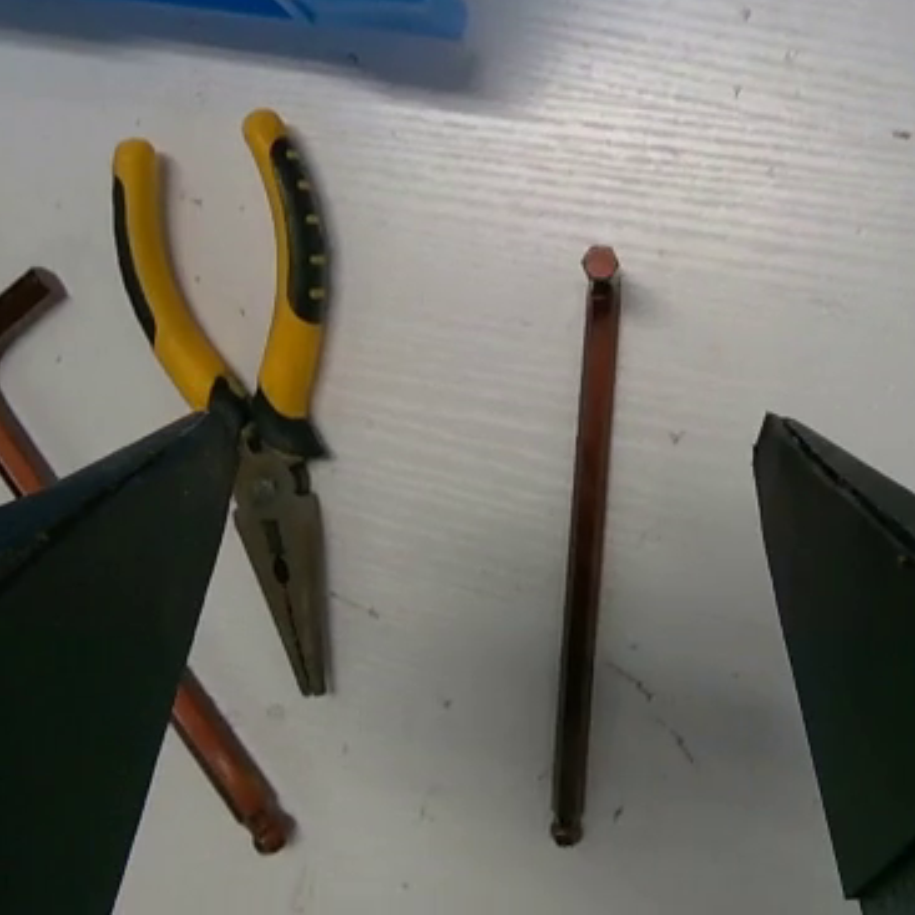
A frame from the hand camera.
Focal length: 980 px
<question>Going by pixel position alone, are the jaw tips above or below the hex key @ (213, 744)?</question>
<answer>Above</answer>
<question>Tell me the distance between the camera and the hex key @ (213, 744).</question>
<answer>276 mm</answer>
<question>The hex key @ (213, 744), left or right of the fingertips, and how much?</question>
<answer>Left: 85 mm</answer>
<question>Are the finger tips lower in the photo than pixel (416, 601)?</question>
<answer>No</answer>
